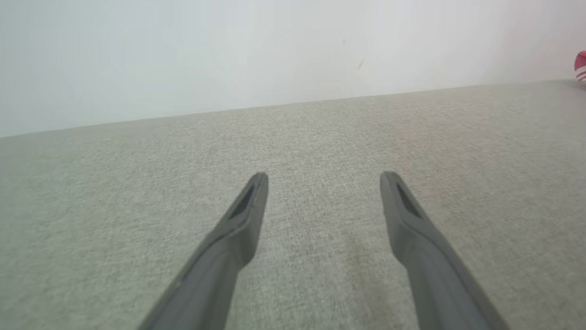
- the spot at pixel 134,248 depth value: 13.9 cm
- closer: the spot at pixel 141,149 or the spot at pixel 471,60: The spot at pixel 141,149
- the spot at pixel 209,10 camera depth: 41.2 cm
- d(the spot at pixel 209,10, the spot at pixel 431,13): 37.1 cm
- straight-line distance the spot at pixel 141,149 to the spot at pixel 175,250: 12.1 cm
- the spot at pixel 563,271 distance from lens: 11.1 cm
